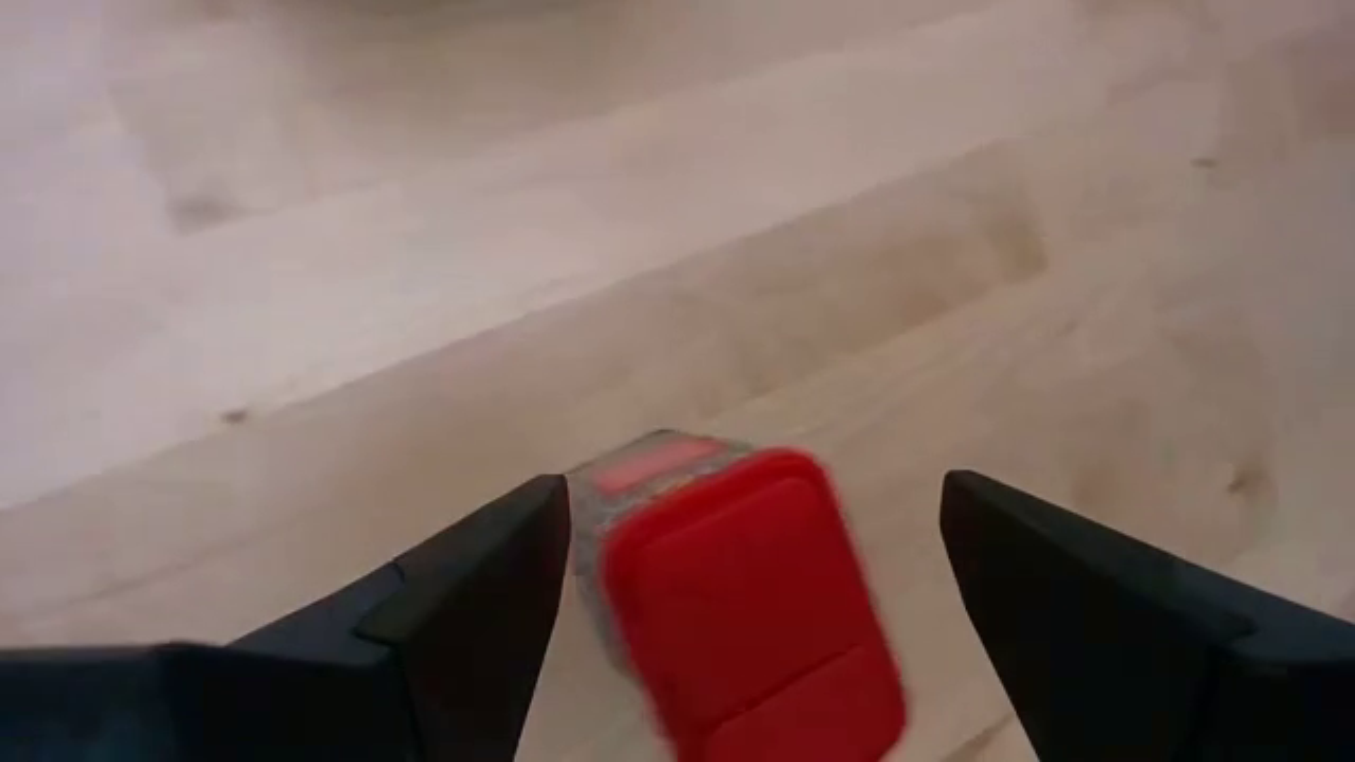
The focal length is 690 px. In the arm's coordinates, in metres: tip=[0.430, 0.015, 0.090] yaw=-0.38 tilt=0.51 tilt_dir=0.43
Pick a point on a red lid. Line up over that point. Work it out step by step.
Red lid: at (735, 583)
Where the gripper would land: (700, 492)
Offset right in the picture ≈ 0.005 m
Offset up in the picture ≈ -0.016 m
Picture right, in the arm's axes = (cos(yaw), sin(yaw)) = (cos(-0.38), sin(-0.38)) = (0.929, -0.371)
Picture up, in the arm's axes = (-sin(yaw), cos(yaw)) = (0.371, 0.929)
Move = offset right · picture right + offset up · picture up = 0.005 · (0.929, -0.371) + (-0.016) · (0.371, 0.929) = (-0.001, -0.017) m
Goal = tip + move = (0.430, 0.015) + (-0.001, -0.017) = (0.429, -0.002) m
Length of the move = √((-0.001)² + (-0.017)²) = 0.017 m
Lined up before the move (within 0.02 m)? 0.017 < 0.02, so yes
